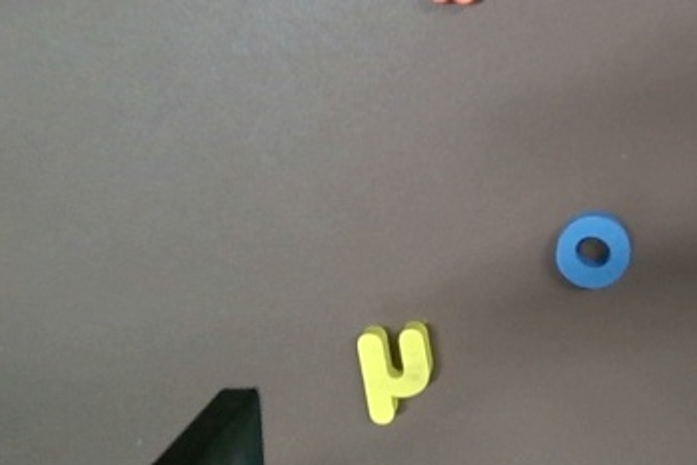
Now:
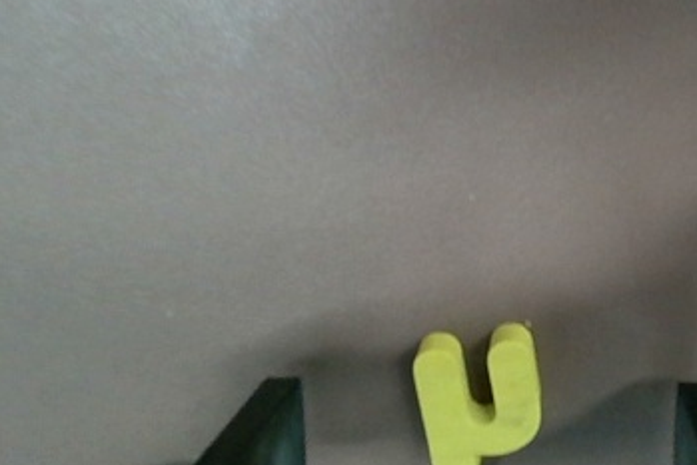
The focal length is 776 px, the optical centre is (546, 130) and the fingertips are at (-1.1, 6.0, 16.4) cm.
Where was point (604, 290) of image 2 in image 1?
[469, 302]
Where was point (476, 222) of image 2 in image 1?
[395, 264]
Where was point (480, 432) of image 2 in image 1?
[395, 383]
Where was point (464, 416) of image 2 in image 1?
[386, 374]
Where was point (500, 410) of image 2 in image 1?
[406, 370]
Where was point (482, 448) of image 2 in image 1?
[396, 393]
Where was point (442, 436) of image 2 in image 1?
[373, 386]
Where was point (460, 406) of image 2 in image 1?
[384, 369]
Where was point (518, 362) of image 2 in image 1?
[415, 342]
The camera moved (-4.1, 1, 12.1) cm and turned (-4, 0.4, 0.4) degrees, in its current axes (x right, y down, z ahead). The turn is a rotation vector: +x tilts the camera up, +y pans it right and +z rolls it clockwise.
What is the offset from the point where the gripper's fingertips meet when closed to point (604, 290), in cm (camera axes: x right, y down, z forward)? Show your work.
Match in image 1: (469, 302)
Lens distortion: small
Without the rotation = (469, 302) rotated by (4, -0.4, -0.4) degrees = (466, 247)
Shift in x = 466 − 604 = -138 px
Pixels from centre = 466 − 546 = -80 px
Depth = (focal length × move right − pixels from centre × move ahead) / shift = (776 × (-4.1) − (-80) × 12.1) / (-138) = (-3181.6 − (-968)) / (-138) = -2213.6 / (-138) = 16.0 cm
Right of the camera = (x − centre x) × depth / focal length = (604 − 546) × 16.0 / 776 = 1.2 cm
Down from the camera = (y − centre y) × depth / focal length = (290 − 130) × 16.0 / 776 = 3.3 cm
Offset = (right, down, depth) − fingertips = (1.2, 3.3, 16.0) − (-1.1, 6.0, 16.4) = (2.3, -2.7, -0.4) cm
Between the fingers? no
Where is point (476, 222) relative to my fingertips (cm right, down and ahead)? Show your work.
Match in image 1: (395, 264)
Lens distortion: small
Without the rotation = (395, 264) rotated by (4, -0.4, -0.4) degrees = (392, 210)
Shift in x = 392 − 476 = -84 px
Pixels from centre = 392 − 546 = -154 px
Depth = (focal length × move right − pixels from centre × move ahead) / shift = (776 × (-4.1) − (-154) × 12.1) / (-84) = (-3181.6 − (-1863.4)) / (-84) = -1318.2 / (-84) = 15.7 cm
Right of the camera = (x − centre x) × depth / focal length = (476 − 546) × 15.7 / 776 = -1.4 cm
Down from the camera = (y − centre y) × depth / focal length = (222 − 130) × 15.7 / 776 = 1.9 cm
Offset = (right, down, depth) − fingertips = (-1.4, 1.9, 15.7) − (-1.1, 6.0, 16.4) = (-0.3, -4.1, -0.7) cm
Between the fingers? no
